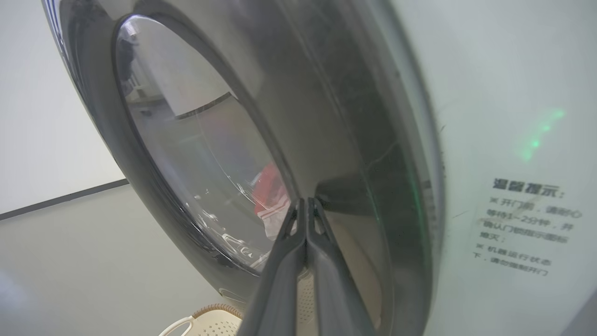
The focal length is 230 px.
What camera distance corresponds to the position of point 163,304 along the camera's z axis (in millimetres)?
625

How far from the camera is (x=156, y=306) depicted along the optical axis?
622 mm

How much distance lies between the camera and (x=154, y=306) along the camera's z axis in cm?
62.2
